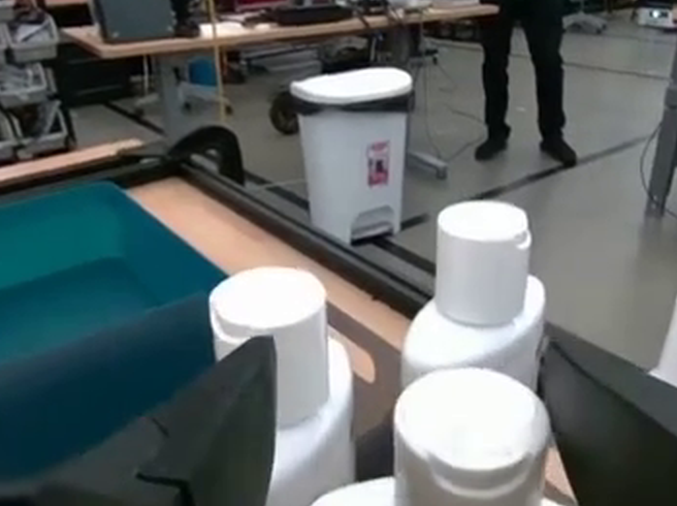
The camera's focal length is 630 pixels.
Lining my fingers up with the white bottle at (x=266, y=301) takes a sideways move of 3.2 cm left.
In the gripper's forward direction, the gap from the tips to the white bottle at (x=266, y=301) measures 3.5 cm.
